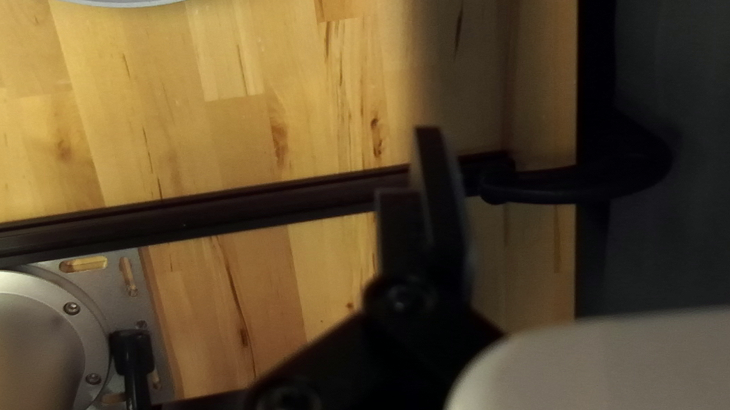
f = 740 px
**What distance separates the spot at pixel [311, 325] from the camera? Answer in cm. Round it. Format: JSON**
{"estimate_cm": 50}

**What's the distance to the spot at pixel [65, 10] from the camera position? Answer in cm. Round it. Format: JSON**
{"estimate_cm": 39}

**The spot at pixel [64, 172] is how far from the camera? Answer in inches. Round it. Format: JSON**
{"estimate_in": 17}

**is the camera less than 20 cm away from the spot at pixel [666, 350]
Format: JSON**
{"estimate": true}

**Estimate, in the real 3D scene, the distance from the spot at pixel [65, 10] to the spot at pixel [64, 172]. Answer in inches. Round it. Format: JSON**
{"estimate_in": 4}

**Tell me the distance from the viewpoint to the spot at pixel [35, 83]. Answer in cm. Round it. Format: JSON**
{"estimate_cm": 40}

